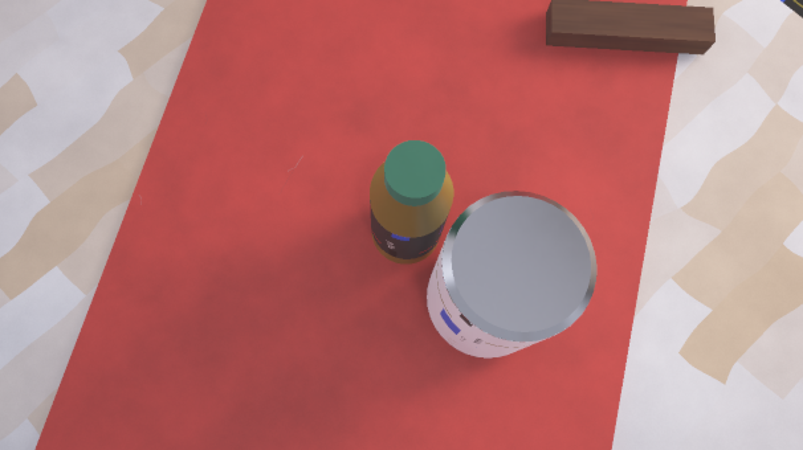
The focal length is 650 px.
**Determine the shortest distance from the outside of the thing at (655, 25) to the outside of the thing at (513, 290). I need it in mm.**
151

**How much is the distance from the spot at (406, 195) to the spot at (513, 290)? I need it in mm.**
68

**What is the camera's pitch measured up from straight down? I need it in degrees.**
16

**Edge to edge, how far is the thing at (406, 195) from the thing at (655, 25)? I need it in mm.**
146

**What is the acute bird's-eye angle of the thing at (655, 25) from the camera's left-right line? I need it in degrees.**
3

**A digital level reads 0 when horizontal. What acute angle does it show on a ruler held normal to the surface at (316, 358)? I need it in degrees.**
90

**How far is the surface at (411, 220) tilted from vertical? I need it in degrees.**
23

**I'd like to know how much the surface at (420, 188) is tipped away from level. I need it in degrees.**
1

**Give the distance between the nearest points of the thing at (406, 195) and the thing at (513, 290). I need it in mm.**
8

